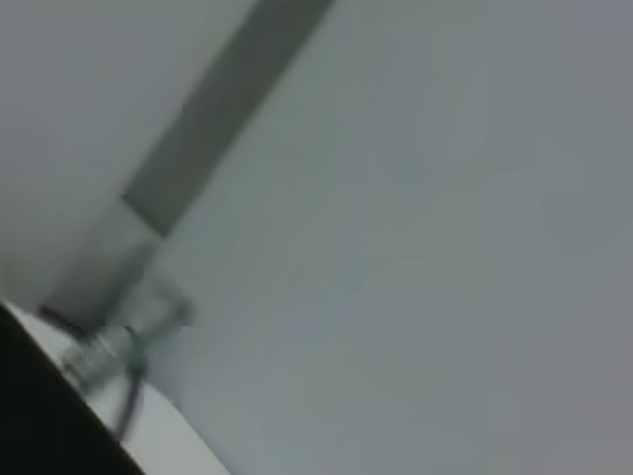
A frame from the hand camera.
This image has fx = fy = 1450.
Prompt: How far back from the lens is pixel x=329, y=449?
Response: The z-distance from the camera to pixel x=329, y=449 is 749 millimeters.

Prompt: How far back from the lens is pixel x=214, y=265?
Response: The z-distance from the camera to pixel x=214, y=265 is 850 millimeters.

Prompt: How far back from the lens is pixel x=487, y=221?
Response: The z-distance from the camera to pixel x=487, y=221 is 724 millimeters.

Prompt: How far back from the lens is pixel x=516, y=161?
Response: The z-distance from the camera to pixel x=516, y=161 is 725 millimeters.

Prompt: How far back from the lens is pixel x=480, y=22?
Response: The z-distance from the camera to pixel x=480, y=22 is 769 millimeters.

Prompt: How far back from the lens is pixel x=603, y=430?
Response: The z-distance from the camera to pixel x=603, y=430 is 645 millimeters.

